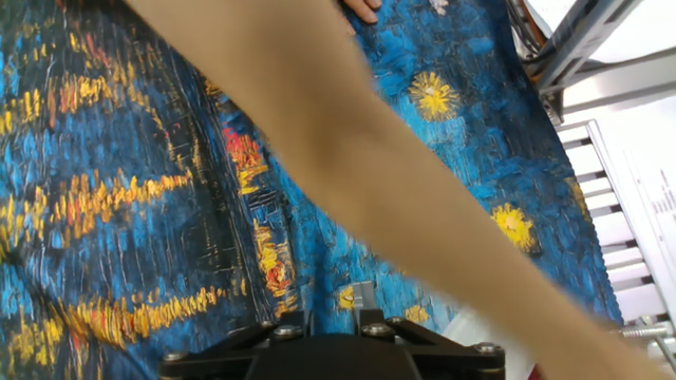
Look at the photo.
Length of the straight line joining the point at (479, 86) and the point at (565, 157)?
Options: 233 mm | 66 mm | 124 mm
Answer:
124 mm
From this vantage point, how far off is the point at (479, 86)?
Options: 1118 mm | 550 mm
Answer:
550 mm
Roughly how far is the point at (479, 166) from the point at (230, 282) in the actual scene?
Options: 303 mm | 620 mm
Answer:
303 mm
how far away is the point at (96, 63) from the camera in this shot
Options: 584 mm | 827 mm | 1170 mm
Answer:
584 mm
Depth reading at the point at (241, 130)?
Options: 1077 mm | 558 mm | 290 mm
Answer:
558 mm
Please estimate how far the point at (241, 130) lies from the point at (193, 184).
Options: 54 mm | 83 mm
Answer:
83 mm
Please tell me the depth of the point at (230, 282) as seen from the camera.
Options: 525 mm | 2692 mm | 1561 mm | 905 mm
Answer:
525 mm
